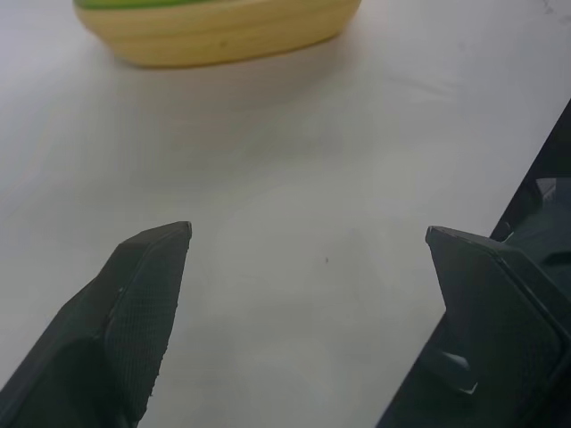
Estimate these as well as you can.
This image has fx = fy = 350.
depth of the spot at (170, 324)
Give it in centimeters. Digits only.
8.4
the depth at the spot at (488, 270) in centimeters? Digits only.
7.3
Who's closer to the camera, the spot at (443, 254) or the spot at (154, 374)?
spot at (154, 374)
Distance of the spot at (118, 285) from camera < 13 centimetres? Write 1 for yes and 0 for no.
1
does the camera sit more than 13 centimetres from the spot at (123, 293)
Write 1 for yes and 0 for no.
0
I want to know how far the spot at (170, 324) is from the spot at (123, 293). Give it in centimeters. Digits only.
2.6
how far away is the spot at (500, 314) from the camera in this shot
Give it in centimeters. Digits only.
6.6
